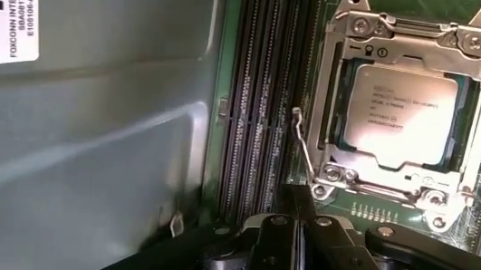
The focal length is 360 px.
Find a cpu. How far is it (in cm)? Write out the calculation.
Location: (402, 114)
Opposite edges: (347, 107), (450, 127)
Size in the image = sqrt((450 - 347)**2 + (127 - 107)**2) = 105 px
Real size ~ 4.4 cm
Depth = focal length * real size / size in the image = 360 * 4.4 / 105 = 15.1 cm
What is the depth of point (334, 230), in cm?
11.0
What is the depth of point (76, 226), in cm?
11.8
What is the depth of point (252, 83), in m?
0.179
